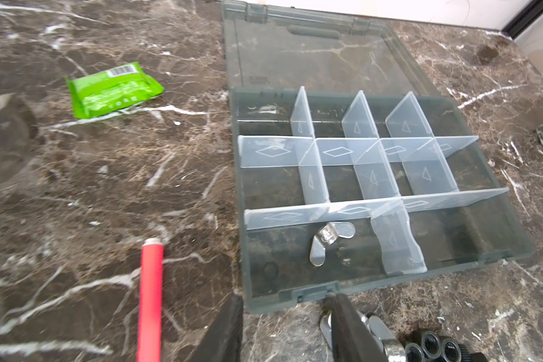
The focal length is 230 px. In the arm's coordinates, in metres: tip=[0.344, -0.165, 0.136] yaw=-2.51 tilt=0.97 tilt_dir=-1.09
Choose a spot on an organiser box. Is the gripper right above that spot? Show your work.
Organiser box: at (422, 272)
Where the gripper would land: (259, 310)
Error right in the image ≈ 0.136 m
Error up in the image ≈ 0.025 m
Image right, in the arm's axes = (cos(yaw), sin(yaw)) = (cos(-2.51), sin(-2.51)) = (-0.807, -0.590)
Image up, in the arm's axes = (-sin(yaw), cos(yaw)) = (0.590, -0.807)
Move = error right × image right + error up × image up = 0.136 × (-0.807, -0.590) + 0.025 × (0.590, -0.807) = (-0.095, -0.100) m
Goal = tip + move = (0.344, -0.165) + (-0.095, -0.100) = (0.249, -0.265) m
Distance to move = √((-0.095)² + (-0.100)²) = 0.138 m
Lined up (within 0.02 m)? 0.138 ≥ 0.02, so no
